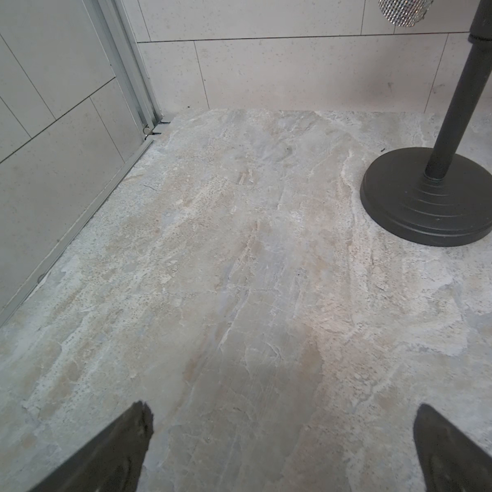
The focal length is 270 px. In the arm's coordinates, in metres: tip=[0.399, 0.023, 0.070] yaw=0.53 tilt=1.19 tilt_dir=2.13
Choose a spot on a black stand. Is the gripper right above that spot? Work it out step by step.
Black stand: pixel (441, 206)
Where the gripper would land: (291, 445)
Offset right in the image ≈ 0.126 m
Offset up in the image ≈ 0.150 m
Image right, in the arm's axes = (cos(yaw), sin(yaw)) = (cos(0.53), sin(0.53)) = (0.863, 0.506)
Image up, in the arm's axes = (-sin(yaw), cos(yaw)) = (-0.506, 0.863)
Move = offset right * image right + offset up * image up = 0.126 * (0.863, 0.506) + 0.150 * (-0.506, 0.863) = (0.033, 0.193) m
Target = tip + move = (0.399, 0.023) + (0.033, 0.193) = (0.432, 0.216) m
Distance to move = sqrt(0.033^2 + 0.193^2) = 0.196 m
Lined up (within 0.02 m)? 0.196 >= 0.02, so no
